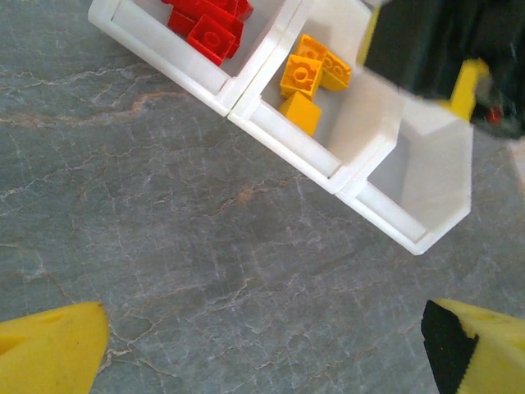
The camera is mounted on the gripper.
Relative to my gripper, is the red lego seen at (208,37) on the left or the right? left
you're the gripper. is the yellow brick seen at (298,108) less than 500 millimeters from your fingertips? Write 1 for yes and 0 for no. 1
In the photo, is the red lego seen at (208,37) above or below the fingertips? above
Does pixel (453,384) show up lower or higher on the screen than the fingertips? lower
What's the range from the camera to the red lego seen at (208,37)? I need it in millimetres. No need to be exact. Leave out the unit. 260
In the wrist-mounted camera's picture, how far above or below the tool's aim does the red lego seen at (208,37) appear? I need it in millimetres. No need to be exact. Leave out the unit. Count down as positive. -76
